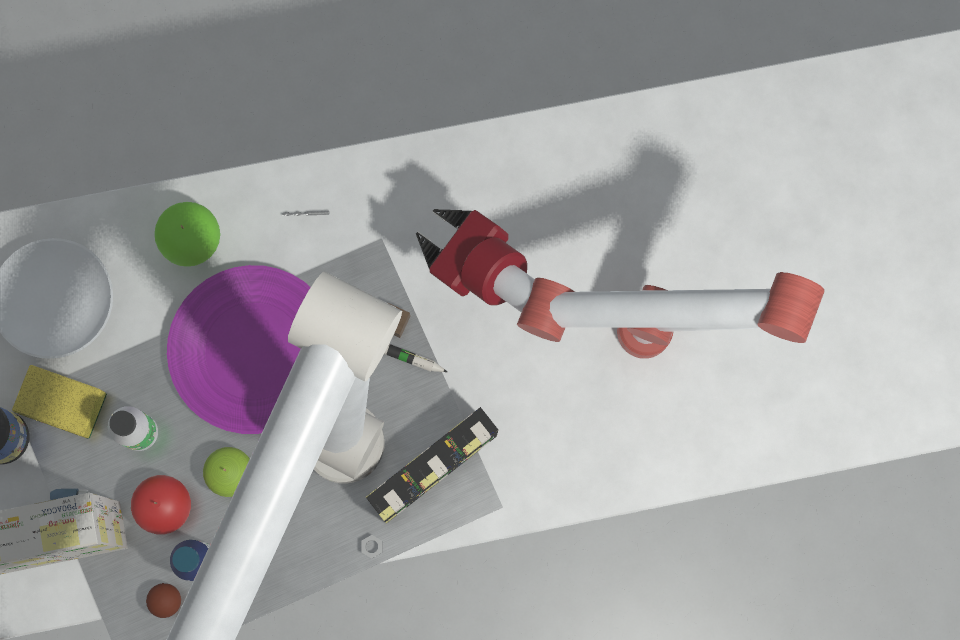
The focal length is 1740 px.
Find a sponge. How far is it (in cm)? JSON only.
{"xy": [59, 401], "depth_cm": 217.1}
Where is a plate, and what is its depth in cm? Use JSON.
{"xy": [235, 345], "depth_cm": 222.1}
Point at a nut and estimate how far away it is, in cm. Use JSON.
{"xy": [364, 546], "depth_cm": 217.4}
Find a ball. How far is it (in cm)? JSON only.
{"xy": [163, 600], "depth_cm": 213.1}
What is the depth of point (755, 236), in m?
2.261
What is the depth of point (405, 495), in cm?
210.7
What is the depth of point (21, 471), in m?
2.198
